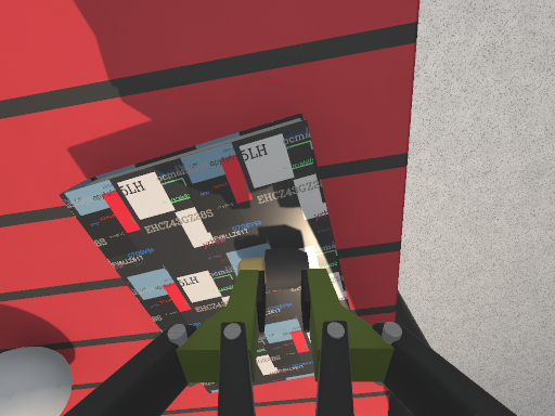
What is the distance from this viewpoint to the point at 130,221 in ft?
0.40

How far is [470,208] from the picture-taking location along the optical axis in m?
1.18

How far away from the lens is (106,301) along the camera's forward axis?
18.1 centimetres

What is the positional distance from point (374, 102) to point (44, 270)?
22.6 centimetres

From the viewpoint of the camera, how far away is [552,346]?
1.64 metres

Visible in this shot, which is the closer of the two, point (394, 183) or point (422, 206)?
point (394, 183)

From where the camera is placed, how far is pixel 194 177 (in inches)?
4.44

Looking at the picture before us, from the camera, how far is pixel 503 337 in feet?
5.26

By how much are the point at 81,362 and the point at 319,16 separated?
29.9cm

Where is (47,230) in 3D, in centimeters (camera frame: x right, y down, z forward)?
(-14.0, 1.3, 15.3)

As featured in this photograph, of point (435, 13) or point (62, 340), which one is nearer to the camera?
point (62, 340)

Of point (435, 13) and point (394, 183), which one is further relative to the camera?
point (435, 13)

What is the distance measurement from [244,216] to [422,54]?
1089 millimetres

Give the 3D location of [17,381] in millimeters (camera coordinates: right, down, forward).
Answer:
(-169, 113, 164)

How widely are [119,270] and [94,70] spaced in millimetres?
99

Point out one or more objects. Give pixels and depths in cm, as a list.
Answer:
- book [215,225]: 12.4 cm
- ball [34,382]: 16.9 cm
- plug [279,267]: 11.5 cm

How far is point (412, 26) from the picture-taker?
0.11 metres

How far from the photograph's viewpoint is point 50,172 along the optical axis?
136 millimetres
